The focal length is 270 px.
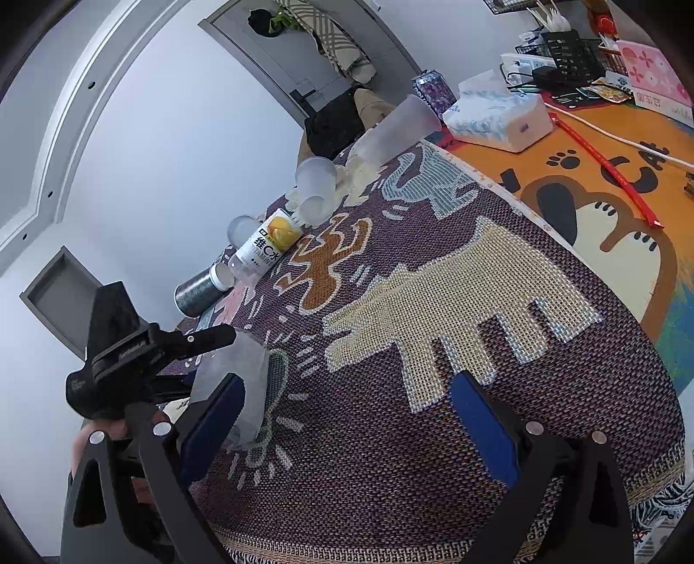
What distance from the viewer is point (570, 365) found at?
9.6 cm

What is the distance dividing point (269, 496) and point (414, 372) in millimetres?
147

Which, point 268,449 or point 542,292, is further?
point 268,449

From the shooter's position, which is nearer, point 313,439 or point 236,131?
point 313,439

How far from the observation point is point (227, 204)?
176.2 cm

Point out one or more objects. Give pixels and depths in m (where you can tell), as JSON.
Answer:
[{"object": "silver can", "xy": [199, 291], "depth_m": 0.505}, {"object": "tissue pack", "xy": [499, 117], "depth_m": 0.209}, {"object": "orange mat", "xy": [607, 194]}, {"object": "labelled plastic bottle", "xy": [269, 248], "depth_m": 0.404}]

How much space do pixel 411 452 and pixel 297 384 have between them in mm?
121

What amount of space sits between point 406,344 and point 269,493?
0.512ft

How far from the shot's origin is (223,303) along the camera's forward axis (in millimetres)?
501

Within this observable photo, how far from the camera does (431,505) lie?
0.099 meters

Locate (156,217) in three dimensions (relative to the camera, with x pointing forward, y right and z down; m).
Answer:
(1.712, -1.565, -0.661)

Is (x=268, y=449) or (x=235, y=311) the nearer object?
(x=268, y=449)

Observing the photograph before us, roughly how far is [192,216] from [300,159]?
1239mm

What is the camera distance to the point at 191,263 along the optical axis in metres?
2.034

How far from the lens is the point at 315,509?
131 millimetres

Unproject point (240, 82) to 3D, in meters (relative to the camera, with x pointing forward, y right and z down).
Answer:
(1.203, -0.688, -1.398)

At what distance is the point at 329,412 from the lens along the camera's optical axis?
18.0 cm

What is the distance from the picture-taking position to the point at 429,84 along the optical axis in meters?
0.349
